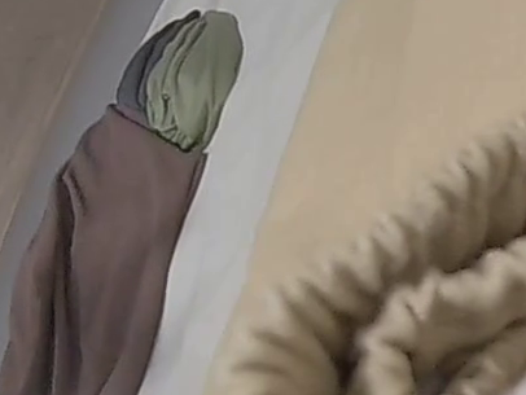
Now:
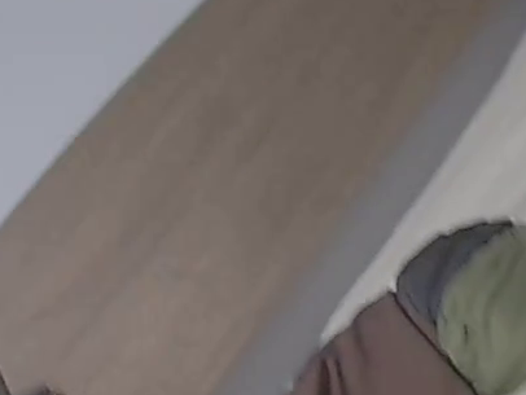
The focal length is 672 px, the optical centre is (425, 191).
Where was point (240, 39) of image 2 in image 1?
out of view
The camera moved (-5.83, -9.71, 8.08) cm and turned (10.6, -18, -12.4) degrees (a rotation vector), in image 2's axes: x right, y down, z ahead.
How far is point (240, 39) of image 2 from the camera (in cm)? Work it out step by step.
In image 1: out of view, so can't triangulate
Depth by eye ≈ 107.9 cm
